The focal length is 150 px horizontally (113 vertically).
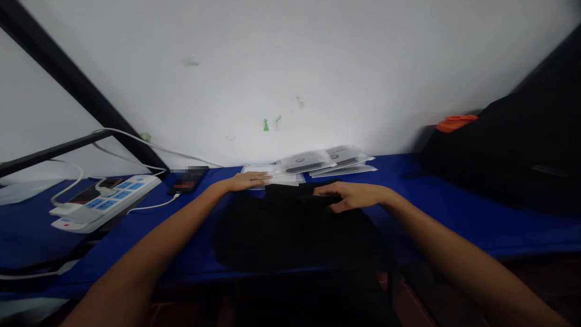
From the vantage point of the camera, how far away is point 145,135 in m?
0.428

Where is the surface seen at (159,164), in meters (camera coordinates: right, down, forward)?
(-0.452, 0.007, 0.489)

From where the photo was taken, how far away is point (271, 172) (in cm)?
51.0

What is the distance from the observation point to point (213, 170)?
22.12 inches

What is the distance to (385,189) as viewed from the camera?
0.906 ft

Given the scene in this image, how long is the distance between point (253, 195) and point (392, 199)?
30.7cm

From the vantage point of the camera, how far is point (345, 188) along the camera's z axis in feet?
0.926

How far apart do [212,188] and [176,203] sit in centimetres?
16.4

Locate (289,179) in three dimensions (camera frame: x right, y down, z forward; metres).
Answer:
(-0.003, 0.066, 0.471)

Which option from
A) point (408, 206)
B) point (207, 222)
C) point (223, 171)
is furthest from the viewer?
point (223, 171)

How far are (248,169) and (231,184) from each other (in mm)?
176

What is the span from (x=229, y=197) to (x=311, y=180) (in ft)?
0.806

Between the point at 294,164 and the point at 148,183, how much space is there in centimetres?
47.4

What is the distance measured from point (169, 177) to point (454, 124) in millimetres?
917

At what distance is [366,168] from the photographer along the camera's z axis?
486 mm

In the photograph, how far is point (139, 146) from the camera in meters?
0.447

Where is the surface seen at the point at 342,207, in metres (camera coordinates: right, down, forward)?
(0.091, 0.105, 0.277)

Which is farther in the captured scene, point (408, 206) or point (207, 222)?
point (207, 222)

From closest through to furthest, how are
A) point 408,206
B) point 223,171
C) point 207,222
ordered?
point 408,206, point 207,222, point 223,171

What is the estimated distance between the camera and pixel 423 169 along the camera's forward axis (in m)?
0.484

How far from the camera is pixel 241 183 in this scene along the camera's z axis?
0.368m
